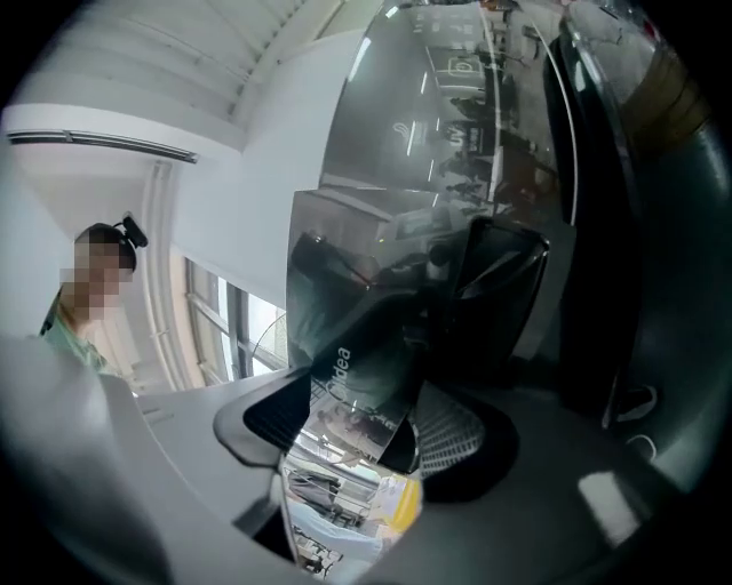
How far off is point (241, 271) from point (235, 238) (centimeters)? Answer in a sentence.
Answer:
Point (241, 271) lies at a distance from point (235, 238) of about 28.8 centimeters.
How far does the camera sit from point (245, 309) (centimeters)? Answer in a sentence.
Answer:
The estimated depth of point (245, 309) from the camera is 174.1 centimeters.
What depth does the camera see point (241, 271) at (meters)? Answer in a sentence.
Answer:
In this image, the depth of point (241, 271) is roughly 1.247 meters.
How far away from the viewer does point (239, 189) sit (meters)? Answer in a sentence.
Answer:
Relative to the camera, point (239, 189) sits at a depth of 1.123 meters.
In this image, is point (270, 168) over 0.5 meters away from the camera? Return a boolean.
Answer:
True
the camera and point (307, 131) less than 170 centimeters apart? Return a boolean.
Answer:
True
